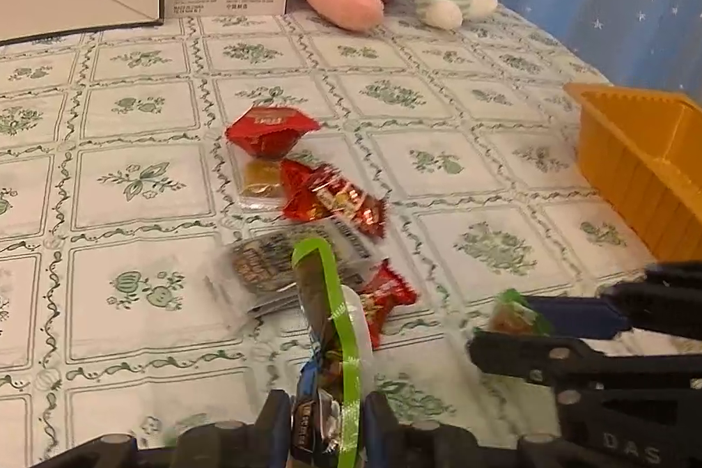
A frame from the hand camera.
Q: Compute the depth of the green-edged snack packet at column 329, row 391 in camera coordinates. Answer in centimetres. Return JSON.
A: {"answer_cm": 14.4}
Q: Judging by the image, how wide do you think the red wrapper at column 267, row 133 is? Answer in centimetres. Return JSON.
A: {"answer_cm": 4.1}
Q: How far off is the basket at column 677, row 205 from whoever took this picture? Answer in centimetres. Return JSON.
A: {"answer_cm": 29.1}
